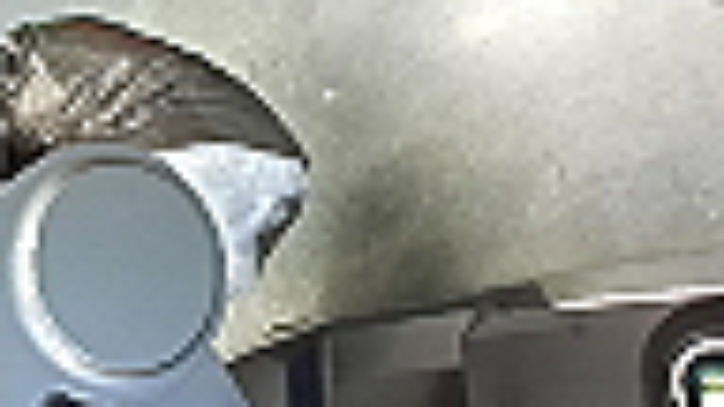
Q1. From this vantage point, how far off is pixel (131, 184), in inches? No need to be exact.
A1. 14 inches

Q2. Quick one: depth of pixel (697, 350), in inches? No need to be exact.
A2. 15 inches

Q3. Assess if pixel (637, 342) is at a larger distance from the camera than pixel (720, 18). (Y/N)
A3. N

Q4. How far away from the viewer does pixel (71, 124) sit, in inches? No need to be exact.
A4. 22 inches

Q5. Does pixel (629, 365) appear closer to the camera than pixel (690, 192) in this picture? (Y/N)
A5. Y

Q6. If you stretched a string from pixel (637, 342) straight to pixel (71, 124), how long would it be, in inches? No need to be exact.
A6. 18 inches

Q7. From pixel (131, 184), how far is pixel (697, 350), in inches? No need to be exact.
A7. 12 inches

